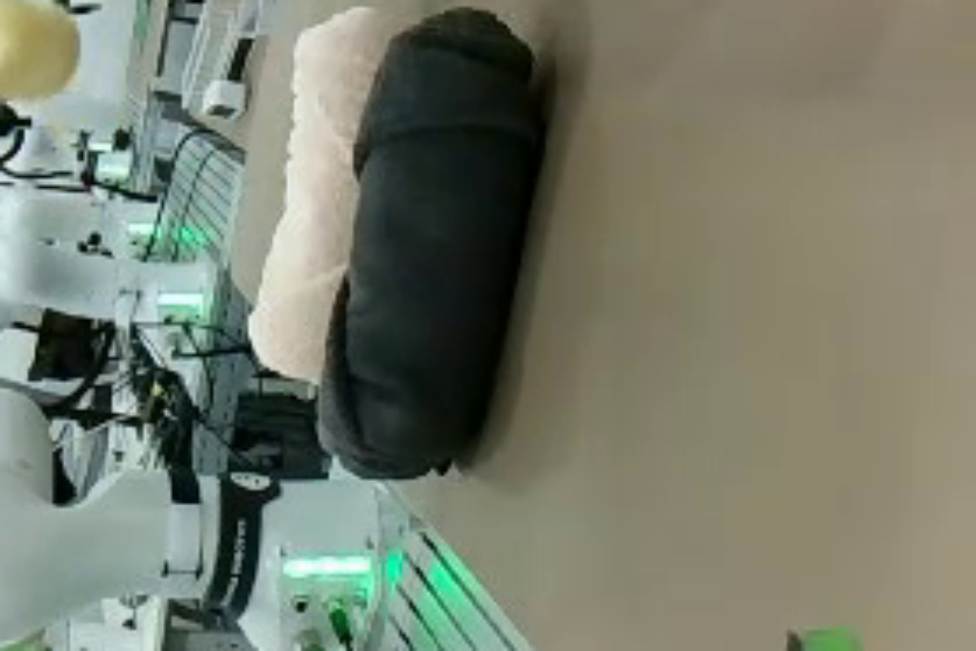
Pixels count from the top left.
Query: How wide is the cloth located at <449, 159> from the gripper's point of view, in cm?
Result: 7.5 cm
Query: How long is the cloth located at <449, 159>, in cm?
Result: 21.3 cm
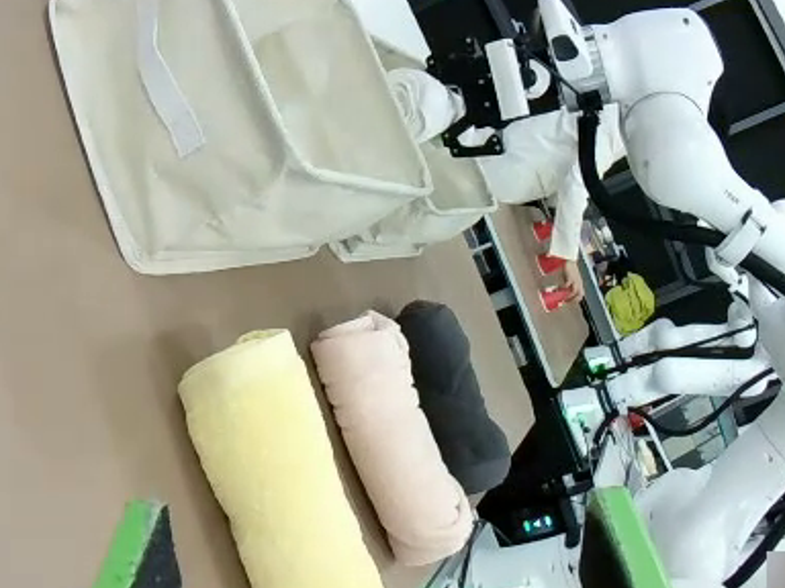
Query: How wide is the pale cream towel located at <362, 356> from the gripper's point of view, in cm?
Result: 6.8 cm
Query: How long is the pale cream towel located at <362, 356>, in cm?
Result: 21.2 cm
